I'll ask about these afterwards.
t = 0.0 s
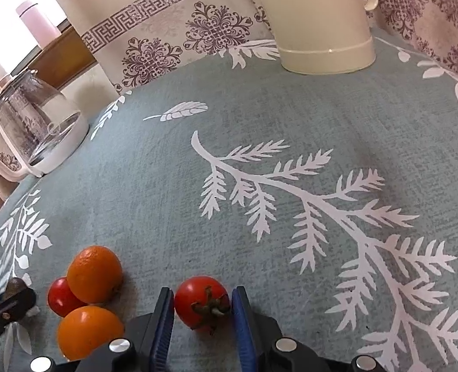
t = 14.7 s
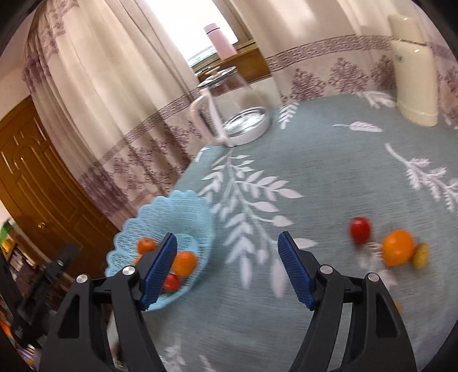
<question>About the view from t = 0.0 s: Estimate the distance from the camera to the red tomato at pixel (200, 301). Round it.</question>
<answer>11 cm</answer>
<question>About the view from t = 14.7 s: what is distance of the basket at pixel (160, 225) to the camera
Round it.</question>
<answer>32 cm</answer>
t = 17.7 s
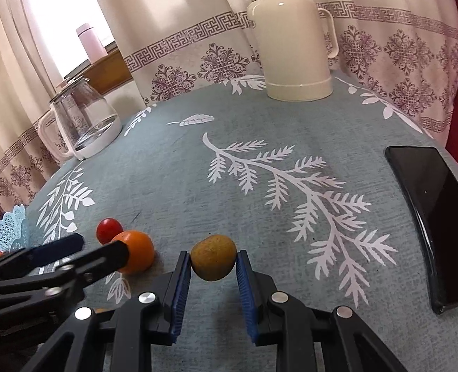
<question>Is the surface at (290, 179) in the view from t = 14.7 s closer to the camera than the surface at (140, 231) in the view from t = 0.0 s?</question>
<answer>nope</answer>
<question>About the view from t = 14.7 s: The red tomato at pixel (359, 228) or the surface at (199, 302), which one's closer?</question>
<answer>the red tomato at pixel (359, 228)</answer>
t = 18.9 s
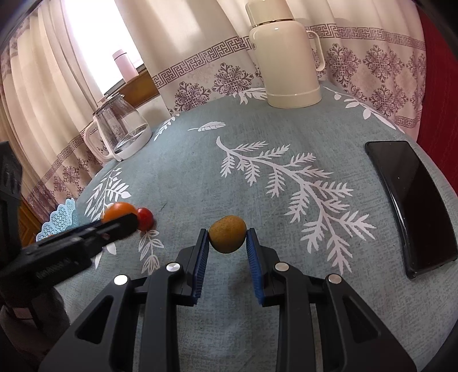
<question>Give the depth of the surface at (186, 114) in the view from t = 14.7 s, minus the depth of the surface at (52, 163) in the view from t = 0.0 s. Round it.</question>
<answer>22 cm</answer>
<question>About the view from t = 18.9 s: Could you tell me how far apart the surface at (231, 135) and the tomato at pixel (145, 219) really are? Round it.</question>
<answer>19 cm</answer>
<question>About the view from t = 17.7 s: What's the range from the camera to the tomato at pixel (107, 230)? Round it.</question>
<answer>18 cm</answer>
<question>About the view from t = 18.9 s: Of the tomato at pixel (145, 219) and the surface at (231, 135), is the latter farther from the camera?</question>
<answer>yep</answer>
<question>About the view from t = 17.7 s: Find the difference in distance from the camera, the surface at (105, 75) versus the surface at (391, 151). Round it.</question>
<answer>37 cm</answer>
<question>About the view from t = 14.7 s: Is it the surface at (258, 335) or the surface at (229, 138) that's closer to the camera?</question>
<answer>the surface at (258, 335)</answer>
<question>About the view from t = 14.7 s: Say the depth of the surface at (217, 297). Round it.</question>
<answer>19 cm</answer>
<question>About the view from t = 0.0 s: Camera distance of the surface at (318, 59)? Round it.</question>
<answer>26 cm</answer>
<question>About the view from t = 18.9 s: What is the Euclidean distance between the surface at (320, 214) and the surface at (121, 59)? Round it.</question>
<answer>81 cm</answer>
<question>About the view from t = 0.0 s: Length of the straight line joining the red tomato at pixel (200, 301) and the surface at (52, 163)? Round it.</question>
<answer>44 cm</answer>
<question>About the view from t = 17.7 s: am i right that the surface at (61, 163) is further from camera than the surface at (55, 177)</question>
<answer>yep</answer>
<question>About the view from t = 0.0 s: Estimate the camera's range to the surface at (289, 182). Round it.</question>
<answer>17 cm</answer>
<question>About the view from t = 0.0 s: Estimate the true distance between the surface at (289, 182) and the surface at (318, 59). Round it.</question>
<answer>18 cm</answer>
